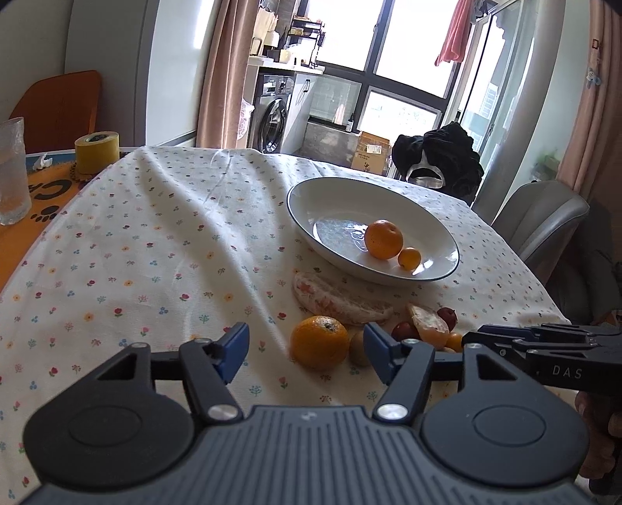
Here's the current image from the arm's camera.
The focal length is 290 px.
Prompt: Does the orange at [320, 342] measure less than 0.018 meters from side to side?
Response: No

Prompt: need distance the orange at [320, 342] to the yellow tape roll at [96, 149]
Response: Approx. 0.426 meters

